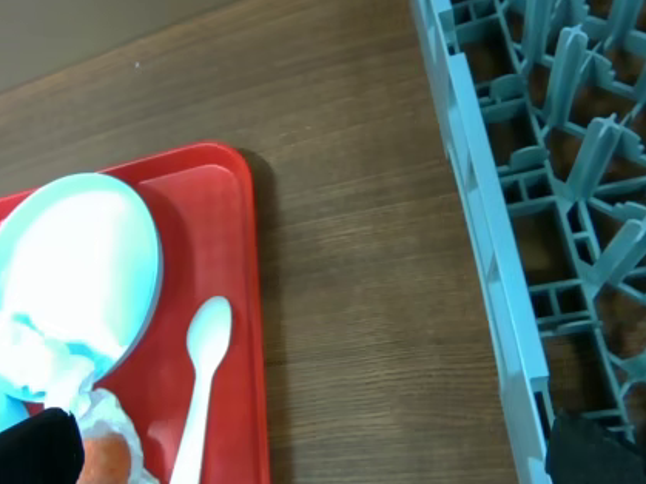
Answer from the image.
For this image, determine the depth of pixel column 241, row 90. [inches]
about 16.5 inches
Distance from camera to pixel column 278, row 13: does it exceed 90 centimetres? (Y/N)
N
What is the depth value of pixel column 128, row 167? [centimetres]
about 40.9 centimetres
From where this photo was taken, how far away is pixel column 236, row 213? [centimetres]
about 37.7 centimetres
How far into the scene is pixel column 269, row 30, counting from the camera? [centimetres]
about 43.2 centimetres
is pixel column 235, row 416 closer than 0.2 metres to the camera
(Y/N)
N
